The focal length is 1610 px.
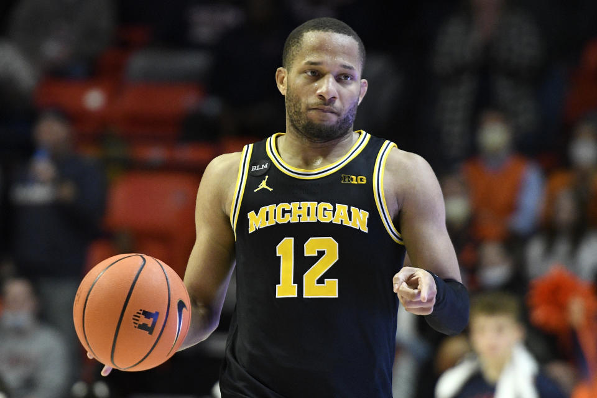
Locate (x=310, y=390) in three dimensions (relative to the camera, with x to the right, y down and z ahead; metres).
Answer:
(0.04, 0.69, 5.86)

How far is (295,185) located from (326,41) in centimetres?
56

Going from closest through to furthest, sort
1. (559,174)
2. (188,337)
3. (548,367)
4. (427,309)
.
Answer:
(427,309) < (188,337) < (548,367) < (559,174)

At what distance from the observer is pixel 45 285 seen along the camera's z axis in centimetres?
1487

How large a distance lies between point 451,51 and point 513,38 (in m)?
0.72

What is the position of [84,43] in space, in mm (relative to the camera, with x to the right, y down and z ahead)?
(-2862, -2072, 21562)

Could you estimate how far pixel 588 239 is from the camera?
538 inches

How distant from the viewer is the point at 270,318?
19.8 feet

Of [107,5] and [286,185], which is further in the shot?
[107,5]

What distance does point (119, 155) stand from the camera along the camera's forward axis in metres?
17.1

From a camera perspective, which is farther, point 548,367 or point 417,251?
point 548,367

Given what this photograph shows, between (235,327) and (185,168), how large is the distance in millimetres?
10270

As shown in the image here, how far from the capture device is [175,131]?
1934 centimetres

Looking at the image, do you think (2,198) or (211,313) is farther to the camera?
(2,198)

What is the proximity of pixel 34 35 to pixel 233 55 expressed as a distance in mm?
4592

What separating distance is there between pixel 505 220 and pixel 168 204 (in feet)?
10.7

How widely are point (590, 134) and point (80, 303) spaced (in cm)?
1010

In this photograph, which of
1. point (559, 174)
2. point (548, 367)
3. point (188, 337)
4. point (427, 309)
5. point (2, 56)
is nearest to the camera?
point (427, 309)

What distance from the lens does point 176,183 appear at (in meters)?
15.9

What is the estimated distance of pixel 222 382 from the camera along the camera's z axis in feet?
20.8

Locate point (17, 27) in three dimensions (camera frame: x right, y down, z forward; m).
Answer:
(-3.81, -2.33, 21.89)

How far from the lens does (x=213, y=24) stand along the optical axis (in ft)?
72.2

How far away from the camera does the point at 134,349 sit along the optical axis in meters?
5.80
